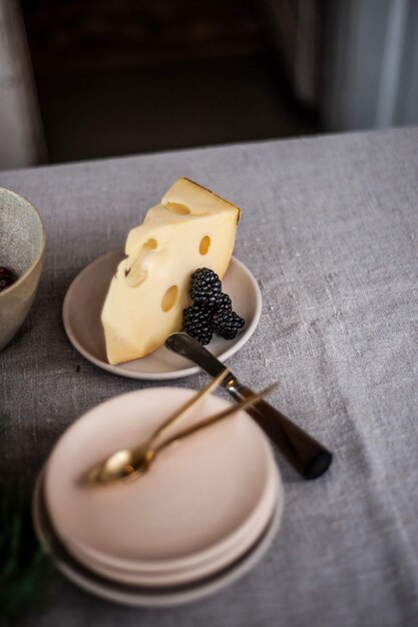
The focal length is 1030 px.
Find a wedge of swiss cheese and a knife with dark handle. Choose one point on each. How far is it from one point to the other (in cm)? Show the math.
Wedge of swiss cheese: pixel (165, 268), depth ≈ 68.3 cm
Knife with dark handle: pixel (262, 413), depth ≈ 64.7 cm
Gap across the image ≈ 11.1 cm
Depth gap = 68.3 - 64.7 = 3.6 cm
Straight-line distance = √(gap across the image² + depth gap²) = √(11.1² + 3.6²) = 11.7 cm
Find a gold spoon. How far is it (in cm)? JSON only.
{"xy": [149, 451], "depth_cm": 59.5}
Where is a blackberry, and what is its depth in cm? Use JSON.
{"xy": [198, 323], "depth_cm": 70.4}
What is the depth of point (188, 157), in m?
0.931
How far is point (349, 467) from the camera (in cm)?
63.6
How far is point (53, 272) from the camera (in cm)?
80.1
